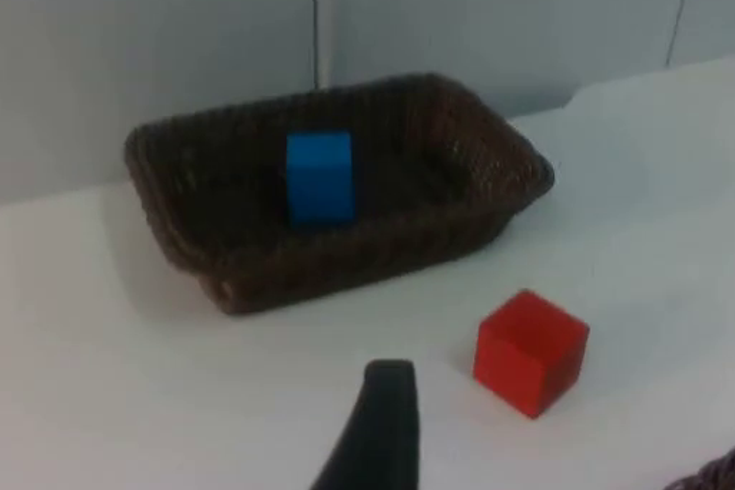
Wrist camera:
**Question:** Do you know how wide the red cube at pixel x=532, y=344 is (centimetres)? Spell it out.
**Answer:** seven centimetres

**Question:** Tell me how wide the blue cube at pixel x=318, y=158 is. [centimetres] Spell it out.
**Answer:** five centimetres

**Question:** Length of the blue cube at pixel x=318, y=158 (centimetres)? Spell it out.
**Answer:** seven centimetres

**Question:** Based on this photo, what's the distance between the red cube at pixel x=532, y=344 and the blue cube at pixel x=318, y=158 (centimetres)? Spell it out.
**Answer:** twenty-one centimetres

